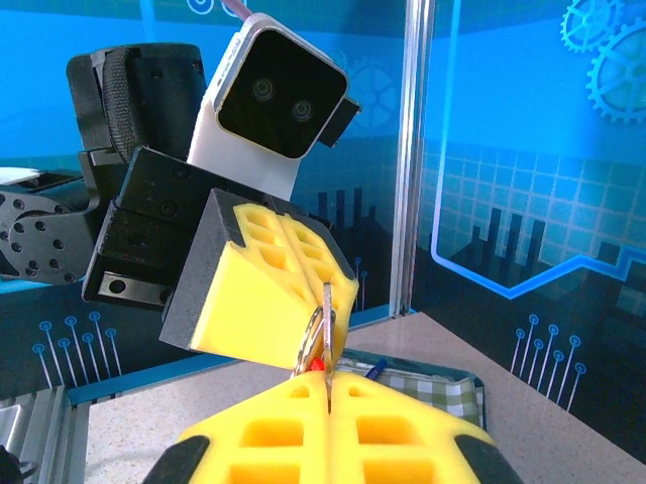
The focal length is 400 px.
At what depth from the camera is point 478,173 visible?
742 millimetres

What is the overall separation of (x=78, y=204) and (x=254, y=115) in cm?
15.6

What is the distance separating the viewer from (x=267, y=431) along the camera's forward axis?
0.07 meters

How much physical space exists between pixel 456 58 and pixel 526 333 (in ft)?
1.72

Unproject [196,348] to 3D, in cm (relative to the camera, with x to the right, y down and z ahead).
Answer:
(-3.8, 3.0, 11.6)

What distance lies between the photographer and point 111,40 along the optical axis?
1.899ft

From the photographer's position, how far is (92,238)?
0.734 feet

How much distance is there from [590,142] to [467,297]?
1.218 ft

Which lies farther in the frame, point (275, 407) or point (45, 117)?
point (45, 117)

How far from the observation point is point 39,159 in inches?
23.03

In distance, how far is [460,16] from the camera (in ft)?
2.36

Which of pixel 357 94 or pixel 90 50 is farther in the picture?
pixel 357 94

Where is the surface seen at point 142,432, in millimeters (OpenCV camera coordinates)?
(-281, 288, 606)

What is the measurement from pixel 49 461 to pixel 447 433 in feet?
2.30

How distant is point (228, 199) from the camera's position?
146 millimetres

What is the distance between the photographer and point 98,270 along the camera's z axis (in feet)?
0.50

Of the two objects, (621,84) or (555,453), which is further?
(555,453)
